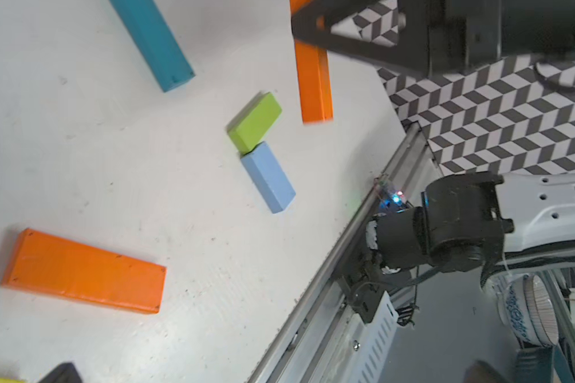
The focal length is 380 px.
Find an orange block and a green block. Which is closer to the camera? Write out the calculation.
Orange block: pixel (60, 267), depth ~ 21.9 cm
Green block: pixel (247, 131), depth ~ 36.7 cm
Compare the depths: 21.9 < 36.7
Closer to the camera: orange block
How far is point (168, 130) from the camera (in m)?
0.31
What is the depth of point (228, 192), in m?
0.34
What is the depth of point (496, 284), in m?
0.70
